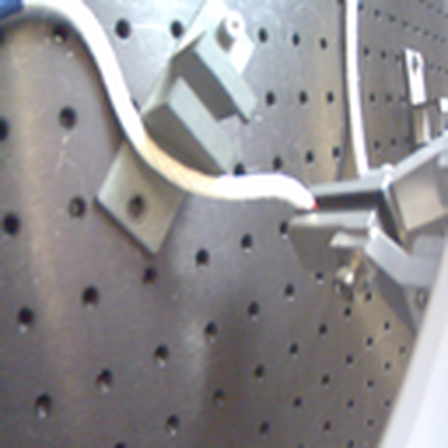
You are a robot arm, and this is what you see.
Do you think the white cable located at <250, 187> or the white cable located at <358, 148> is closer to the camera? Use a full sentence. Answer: In the depth comparison of the white cable located at <250, 187> and the white cable located at <358, 148>, the closer one is the white cable located at <250, 187>.
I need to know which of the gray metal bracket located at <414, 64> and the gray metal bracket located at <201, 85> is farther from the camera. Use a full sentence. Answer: Comparing the gray metal bracket located at <201, 85> and the gray metal bracket located at <414, 64>, the more distant object is the gray metal bracket located at <414, 64>.
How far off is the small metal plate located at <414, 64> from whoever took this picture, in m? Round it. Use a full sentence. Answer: The image puts the small metal plate located at <414, 64> at a depth of 0.27 metres.
